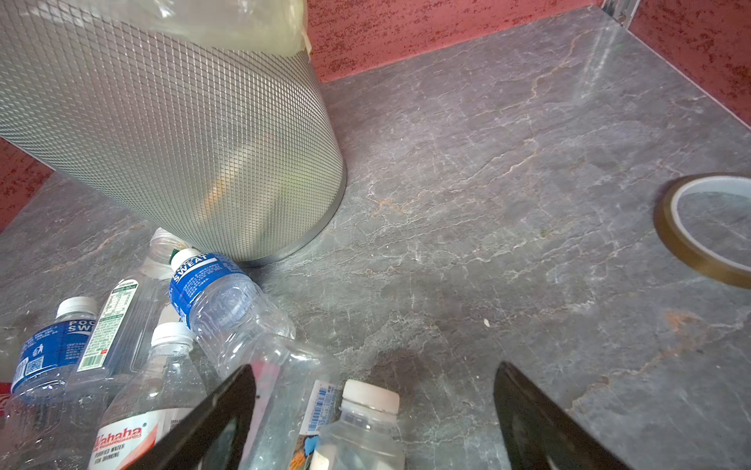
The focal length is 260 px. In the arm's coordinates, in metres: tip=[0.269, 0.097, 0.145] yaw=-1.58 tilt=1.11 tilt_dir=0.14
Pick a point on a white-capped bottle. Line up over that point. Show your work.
White-capped bottle: pixel (358, 444)
Spot straight below the gripper: (419, 405)
Offset right in the picture: about -0.032 m
Offset up in the picture: about -0.020 m
Picture right, in the arm's axes = (cos(yaw), sin(yaw)) = (cos(-1.58), sin(-1.58)) = (-0.009, -1.000)
Picture up, in the arm's axes = (-sin(yaw), cos(yaw)) = (1.000, -0.009)
Move = offset right * picture right + offset up * picture up = -0.032 * (-0.009, -1.000) + (-0.020) * (1.000, -0.009) = (-0.020, 0.032) m
New position = tip + move = (0.269, 0.097) + (-0.020, 0.032) = (0.249, 0.129) m
Distance to move = sqrt((-0.020)^2 + 0.032^2) = 0.038 m
Lined up already (within 0.02 m)? 0.038 >= 0.02, so no
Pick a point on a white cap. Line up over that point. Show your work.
White cap: pixel (76, 304)
Spot straight below the gripper: (419, 405)
Offset right in the picture: about -0.359 m
Offset up in the picture: about 0.095 m
Picture right, in the arm's axes = (cos(yaw), sin(yaw)) = (cos(-1.58), sin(-1.58)) = (-0.009, -1.000)
Picture up, in the arm's axes = (-sin(yaw), cos(yaw)) = (1.000, -0.009)
Move = offset right * picture right + offset up * picture up = -0.359 * (-0.009, -1.000) + 0.095 * (1.000, -0.009) = (0.098, 0.358) m
New position = tip + move = (0.269, 0.097) + (0.098, 0.358) = (0.367, 0.455) m
Distance to move = sqrt(0.098^2 + 0.358^2) = 0.371 m
Lined up already (within 0.02 m)? 0.371 >= 0.02, so no
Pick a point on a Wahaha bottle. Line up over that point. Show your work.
Wahaha bottle: pixel (165, 390)
Spot straight below the gripper: (419, 405)
Offset right in the picture: about -0.194 m
Offset up in the picture: about 0.011 m
Picture right, in the arm's axes = (cos(yaw), sin(yaw)) = (cos(-1.58), sin(-1.58)) = (-0.009, -1.000)
Picture up, in the arm's axes = (-sin(yaw), cos(yaw)) = (1.000, -0.009)
Move = offset right * picture right + offset up * picture up = -0.194 * (-0.009, -1.000) + 0.011 * (1.000, -0.009) = (0.013, 0.194) m
New position = tip + move = (0.269, 0.097) + (0.013, 0.194) = (0.282, 0.291) m
Distance to move = sqrt(0.013^2 + 0.194^2) = 0.194 m
Lined up already (within 0.02 m)? 0.194 >= 0.02, so no
